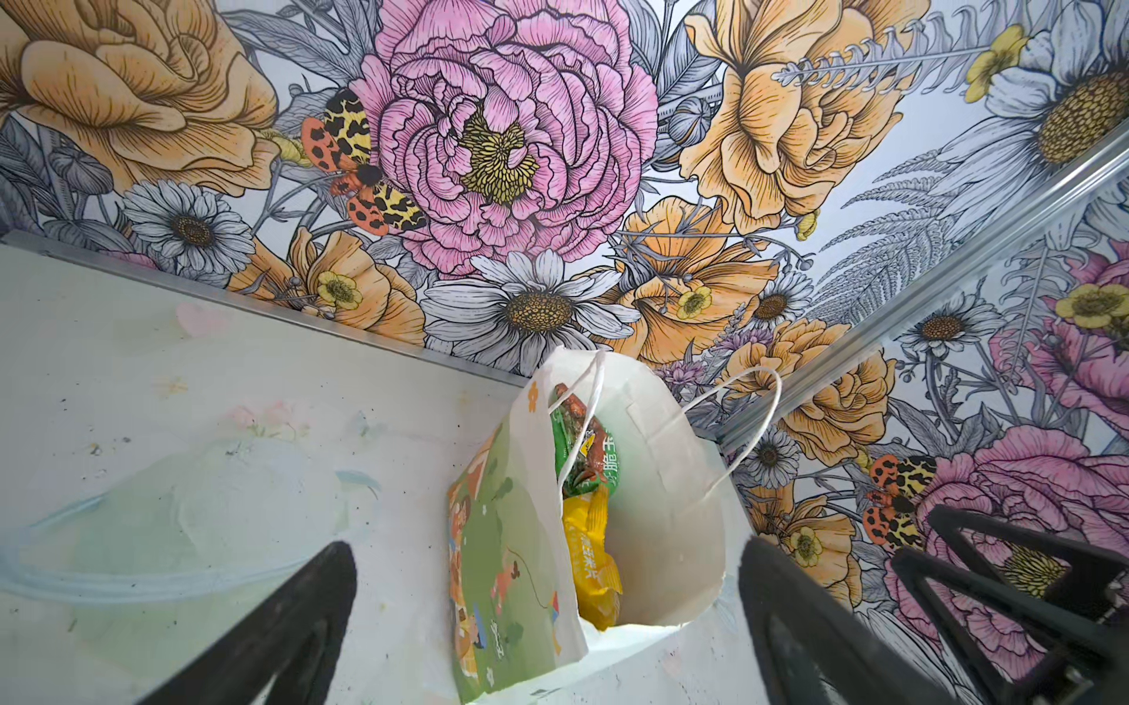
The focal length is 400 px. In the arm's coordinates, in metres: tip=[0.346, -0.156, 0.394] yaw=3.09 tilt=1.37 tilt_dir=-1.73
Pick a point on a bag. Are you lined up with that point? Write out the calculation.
Bag: pixel (527, 647)
Going straight down, the gripper lands: below the picture
Error right in the picture ≈ 0.101 m
Error up in the picture ≈ 0.043 m
Picture right, in the arm's axes = (cos(yaw), sin(yaw)) = (cos(3.09), sin(3.09)) = (-0.999, 0.052)
Picture up, in the arm's axes = (-sin(yaw), cos(yaw)) = (-0.052, -0.999)
Move = error right × picture right + error up × picture up = 0.101 × (-0.999, 0.052) + 0.043 × (-0.052, -0.999) = (-0.103, -0.038) m
New position = tip + move = (0.346, -0.156) + (-0.103, -0.038) = (0.243, -0.194) m
Distance to move = √((-0.103)² + (-0.038)²) = 0.110 m
Lined up (within 0.02 m)? 0.110 ≥ 0.02, so no
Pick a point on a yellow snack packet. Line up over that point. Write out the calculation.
Yellow snack packet: pixel (585, 507)
Going straight down, the gripper lands: below the picture
Error right in the picture ≈ 0.131 m
Error up in the picture ≈ 0.127 m
Picture right, in the arm's axes = (cos(yaw), sin(yaw)) = (cos(3.09), sin(3.09)) = (-0.999, 0.052)
Picture up, in the arm's axes = (-sin(yaw), cos(yaw)) = (-0.052, -0.999)
Move = error right × picture right + error up × picture up = 0.131 × (-0.999, 0.052) + 0.127 × (-0.052, -0.999) = (-0.137, -0.120) m
New position = tip + move = (0.346, -0.156) + (-0.137, -0.120) = (0.209, -0.276) m
Distance to move = √((-0.137)² + (-0.120)²) = 0.182 m
Lined up before the move (within 0.02 m)? 0.182 ≥ 0.02, so no
